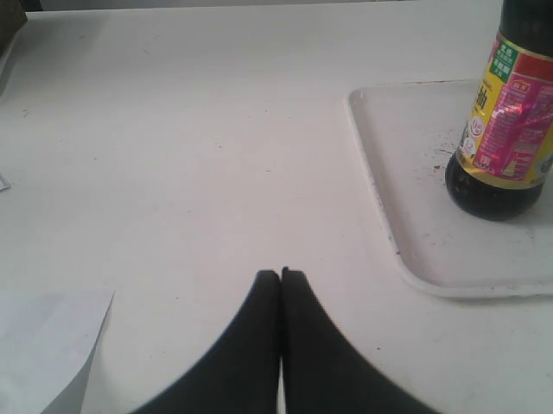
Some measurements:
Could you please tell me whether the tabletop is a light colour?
Yes, it is.
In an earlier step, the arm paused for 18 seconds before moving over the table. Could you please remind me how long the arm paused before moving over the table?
The arm paused for 18 seconds.
how much deeper in the frame is point <256, 134> than point <260, 266>
I need it in inches.
4.6
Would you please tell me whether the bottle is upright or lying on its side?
The bottle is standing upright.
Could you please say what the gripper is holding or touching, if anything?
The gripper does not appear to be holding anything.
